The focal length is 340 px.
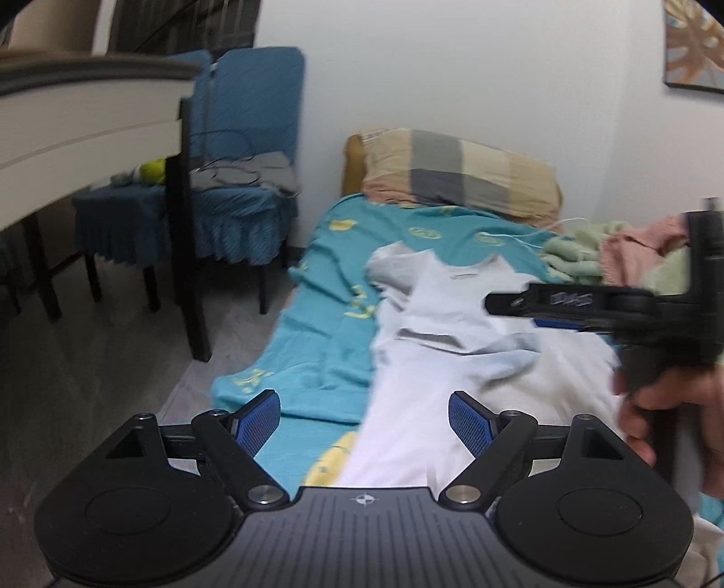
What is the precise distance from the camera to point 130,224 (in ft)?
2.762

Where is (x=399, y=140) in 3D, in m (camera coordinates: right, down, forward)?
(0.112, -0.584, 1.019)

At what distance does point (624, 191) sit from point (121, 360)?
6.411ft

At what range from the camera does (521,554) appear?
0.041 m

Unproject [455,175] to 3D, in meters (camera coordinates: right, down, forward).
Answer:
(0.282, -0.441, 0.975)

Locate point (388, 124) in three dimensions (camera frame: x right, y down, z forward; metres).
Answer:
(0.084, -0.726, 1.132)

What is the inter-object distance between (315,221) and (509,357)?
1148 millimetres

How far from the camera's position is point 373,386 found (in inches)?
12.59

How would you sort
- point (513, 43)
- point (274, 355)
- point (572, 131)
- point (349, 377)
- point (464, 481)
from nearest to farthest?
point (464, 481) < point (349, 377) < point (274, 355) < point (513, 43) < point (572, 131)

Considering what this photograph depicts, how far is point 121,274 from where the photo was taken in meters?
1.197

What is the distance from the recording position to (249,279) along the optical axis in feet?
4.279

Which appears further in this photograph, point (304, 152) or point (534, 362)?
point (304, 152)

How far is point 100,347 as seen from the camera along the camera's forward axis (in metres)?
0.847

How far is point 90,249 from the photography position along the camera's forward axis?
891 mm

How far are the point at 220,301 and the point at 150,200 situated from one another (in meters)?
0.460

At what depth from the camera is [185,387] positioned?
0.811m

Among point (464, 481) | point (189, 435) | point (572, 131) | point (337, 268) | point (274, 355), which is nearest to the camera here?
point (464, 481)

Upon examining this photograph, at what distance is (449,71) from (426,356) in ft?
3.870

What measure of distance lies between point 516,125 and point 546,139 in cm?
14.4

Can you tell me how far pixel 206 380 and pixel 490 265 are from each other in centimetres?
77.3

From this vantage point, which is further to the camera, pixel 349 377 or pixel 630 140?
pixel 630 140

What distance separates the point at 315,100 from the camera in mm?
1103
